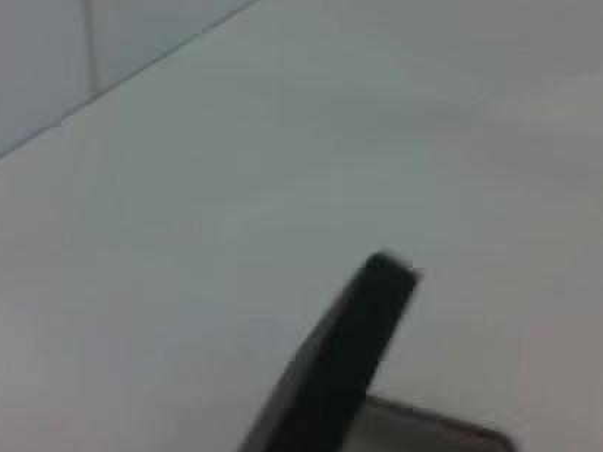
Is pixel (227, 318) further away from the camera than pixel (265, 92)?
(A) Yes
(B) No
B
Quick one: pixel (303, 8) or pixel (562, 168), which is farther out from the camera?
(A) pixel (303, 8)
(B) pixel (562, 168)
A
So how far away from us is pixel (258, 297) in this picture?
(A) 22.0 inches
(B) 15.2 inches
B
